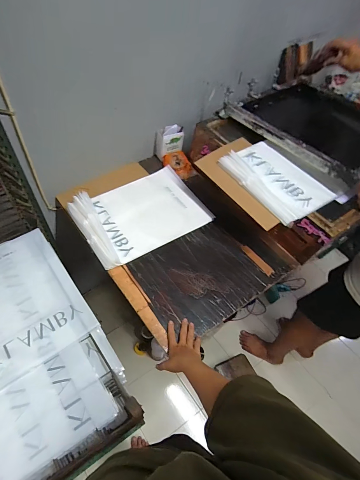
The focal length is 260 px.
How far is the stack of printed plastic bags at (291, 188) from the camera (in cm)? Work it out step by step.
Endpoints: (218, 161), (347, 199)
Real size ≈ 41.3 cm
Size in the image = √((347 - 218)² + (199 - 161)²) = 134 px
Distance from the camera = focal length · real size / size in the image = 260 · 41.3 / 134 = 80.1 cm
